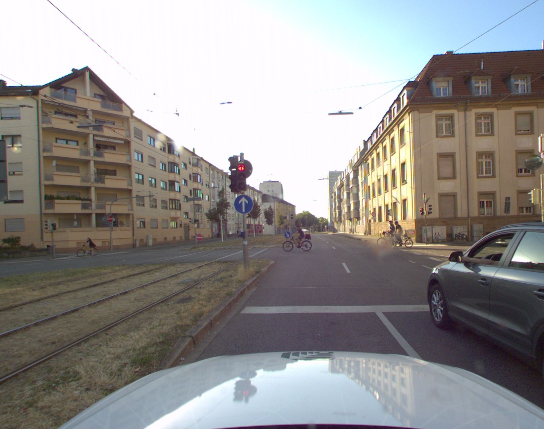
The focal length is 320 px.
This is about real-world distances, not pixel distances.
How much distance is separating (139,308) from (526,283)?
631 centimetres

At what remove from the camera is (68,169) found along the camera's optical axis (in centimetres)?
3657

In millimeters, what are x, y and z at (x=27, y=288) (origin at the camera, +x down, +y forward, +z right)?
(2043, 9556, -6717)

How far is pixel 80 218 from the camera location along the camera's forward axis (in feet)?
121

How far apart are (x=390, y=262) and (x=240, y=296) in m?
8.40

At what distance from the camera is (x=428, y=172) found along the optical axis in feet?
85.3

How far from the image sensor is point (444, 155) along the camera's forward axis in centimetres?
2627

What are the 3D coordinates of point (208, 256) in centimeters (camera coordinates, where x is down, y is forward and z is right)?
(243, 1914, -357)

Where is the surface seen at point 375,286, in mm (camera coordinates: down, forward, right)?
(1838, 7994, 2692)

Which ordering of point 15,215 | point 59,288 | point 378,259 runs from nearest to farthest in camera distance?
point 59,288, point 378,259, point 15,215

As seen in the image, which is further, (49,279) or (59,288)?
(49,279)

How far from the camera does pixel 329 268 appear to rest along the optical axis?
11.8 m

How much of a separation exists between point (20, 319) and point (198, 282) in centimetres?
389

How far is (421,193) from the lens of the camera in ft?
86.0

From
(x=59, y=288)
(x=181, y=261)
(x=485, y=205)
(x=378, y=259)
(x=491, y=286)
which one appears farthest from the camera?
(x=485, y=205)

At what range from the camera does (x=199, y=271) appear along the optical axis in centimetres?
1235

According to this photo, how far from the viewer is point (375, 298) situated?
6652mm

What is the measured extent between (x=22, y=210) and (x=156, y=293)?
34375 millimetres

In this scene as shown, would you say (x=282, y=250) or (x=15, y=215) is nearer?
(x=282, y=250)

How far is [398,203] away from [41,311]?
3017 cm

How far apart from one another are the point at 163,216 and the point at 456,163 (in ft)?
125

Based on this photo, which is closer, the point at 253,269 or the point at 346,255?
the point at 253,269

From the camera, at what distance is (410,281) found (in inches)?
338
